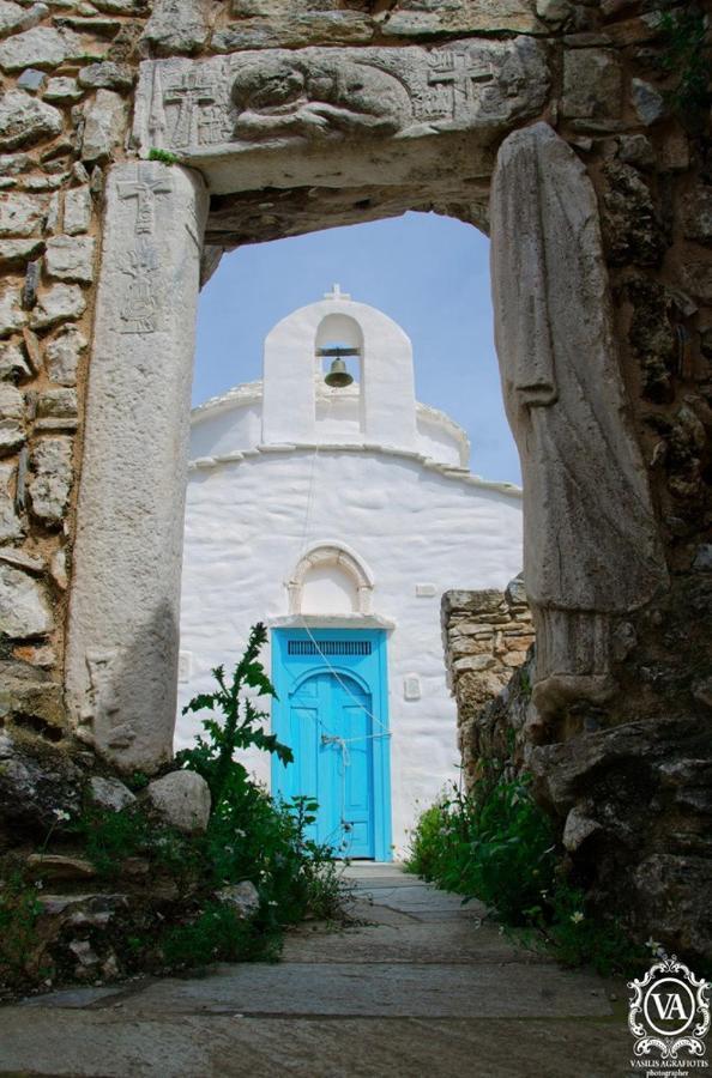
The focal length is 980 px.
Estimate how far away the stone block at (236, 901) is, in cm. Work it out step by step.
Edge pixels: (215, 895), (259, 895)
Physical size ≈ 11.1 cm
Apparent size = 259 − 215 = 44 px
Depth = focal length × physical size ÷ apparent size = 980 × 11.1 ÷ 44 = 247.2 cm
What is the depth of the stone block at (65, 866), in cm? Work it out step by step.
Edge pixels: (27, 865), (95, 868)
Physical size ≈ 15.9 cm
Apparent size = √((95 − 27)² + (868 − 865)²) = 68 px
Depth = focal length × physical size ÷ apparent size = 980 × 15.9 ÷ 68 = 229.1 cm
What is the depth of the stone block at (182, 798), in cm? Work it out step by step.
Edge pixels: (146, 797), (210, 797)
Physical size ≈ 17.7 cm
Apparent size = 210 − 146 = 64 px
Depth = focal length × physical size ÷ apparent size = 980 × 17.7 ÷ 64 = 271.0 cm
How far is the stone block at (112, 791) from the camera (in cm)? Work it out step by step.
Edge pixels: (88, 782), (136, 798)
Physical size ≈ 13.3 cm
Apparent size = √((136 − 88)² + (798 − 782)²) = 51 px
Depth = focal length × physical size ÷ apparent size = 980 × 13.3 ÷ 51 = 255.6 cm
